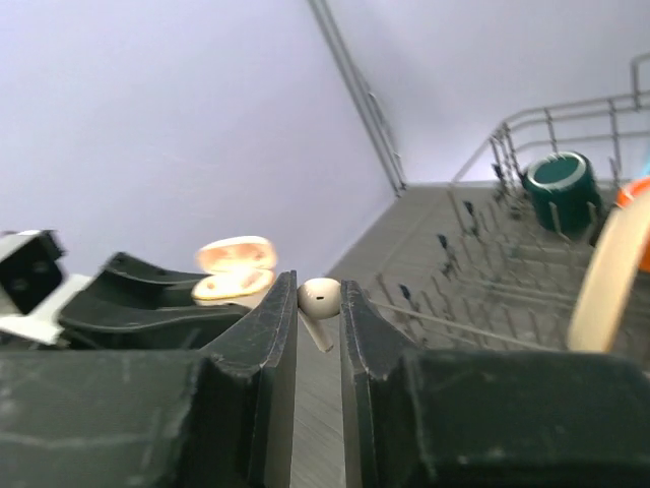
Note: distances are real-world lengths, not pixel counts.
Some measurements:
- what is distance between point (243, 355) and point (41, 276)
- 0.245m
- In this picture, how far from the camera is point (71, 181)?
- 0.599m
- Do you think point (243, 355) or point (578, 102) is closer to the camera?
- point (243, 355)
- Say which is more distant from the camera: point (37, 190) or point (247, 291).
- point (37, 190)
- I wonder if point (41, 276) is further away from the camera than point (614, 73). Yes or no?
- no
